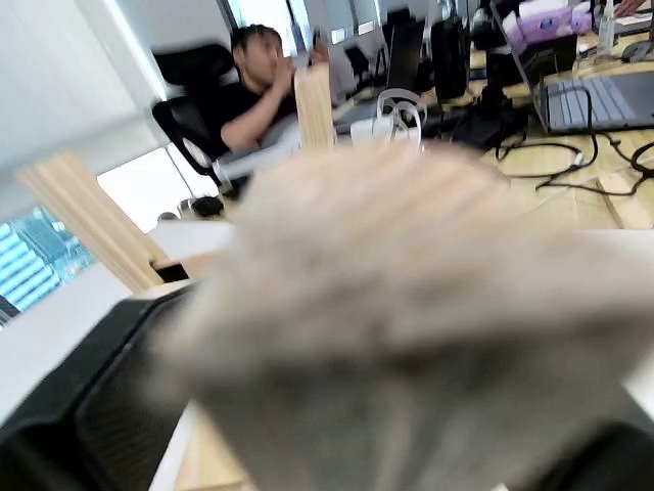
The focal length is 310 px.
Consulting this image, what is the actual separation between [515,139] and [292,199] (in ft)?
2.115

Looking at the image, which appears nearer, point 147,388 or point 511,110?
point 147,388

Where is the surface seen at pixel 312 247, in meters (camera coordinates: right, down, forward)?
(-0.003, -0.003, 0.058)

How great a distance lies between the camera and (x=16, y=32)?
1132 mm

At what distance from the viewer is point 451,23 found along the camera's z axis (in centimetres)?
84.2

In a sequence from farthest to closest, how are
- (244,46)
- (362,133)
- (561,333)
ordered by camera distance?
(244,46), (362,133), (561,333)

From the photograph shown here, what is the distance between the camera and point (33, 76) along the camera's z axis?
119.5 centimetres

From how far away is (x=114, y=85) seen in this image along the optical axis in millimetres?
1449

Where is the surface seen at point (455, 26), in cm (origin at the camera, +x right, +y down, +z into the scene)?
(35.0, -64.5, 84.4)

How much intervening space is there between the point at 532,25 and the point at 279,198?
1.094 m

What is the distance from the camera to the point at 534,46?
0.823 metres

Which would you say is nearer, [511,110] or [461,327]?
[461,327]

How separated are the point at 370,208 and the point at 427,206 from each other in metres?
0.011

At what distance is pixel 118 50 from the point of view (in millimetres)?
1404

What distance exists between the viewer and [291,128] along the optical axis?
2.116 ft

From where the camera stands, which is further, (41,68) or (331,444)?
(41,68)

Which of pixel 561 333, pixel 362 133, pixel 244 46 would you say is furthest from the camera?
pixel 244 46

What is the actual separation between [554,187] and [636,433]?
48.0 cm

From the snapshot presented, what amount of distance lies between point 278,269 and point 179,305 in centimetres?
3.5

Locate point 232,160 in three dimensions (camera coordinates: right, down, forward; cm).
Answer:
(-23.0, -25.1, 75.7)

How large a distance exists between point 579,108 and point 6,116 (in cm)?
179.4

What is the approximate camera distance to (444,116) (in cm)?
71.1

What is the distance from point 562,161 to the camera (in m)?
0.469
